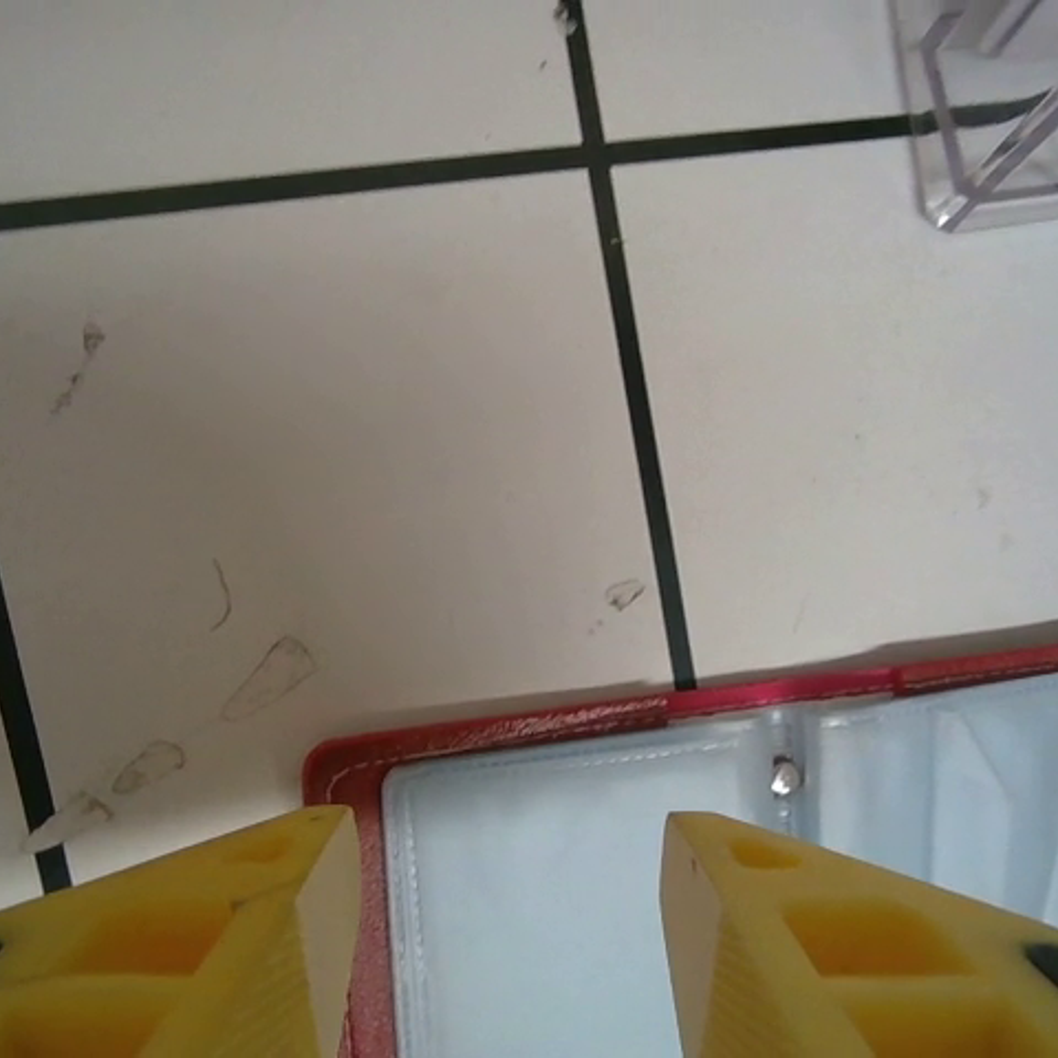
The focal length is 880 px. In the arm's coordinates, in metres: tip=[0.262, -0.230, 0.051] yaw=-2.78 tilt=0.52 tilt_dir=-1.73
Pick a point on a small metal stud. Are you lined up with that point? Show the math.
Small metal stud: pixel (787, 772)
Going straight down, the gripper lands at: (433, 751)
Offset right in the picture ≈ 0.060 m
Offset up in the picture ≈ -0.006 m
Picture right, in the arm's axes = (cos(yaw), sin(yaw)) = (cos(-2.78), sin(-2.78)) = (-0.935, -0.354)
Picture up, in the arm's axes = (-sin(yaw), cos(yaw)) = (0.354, -0.935)
Move = offset right × picture right + offset up × picture up = 0.060 × (-0.935, -0.354) + (-0.006) × (0.354, -0.935) = (-0.058, -0.016) m
Goal = tip + move = (0.262, -0.230) + (-0.058, -0.016) = (0.204, -0.246) m
Distance to move = √((-0.058)² + (-0.016)²) = 0.060 m
Lined up (within 0.02 m)? 0.060 ≥ 0.02, so no
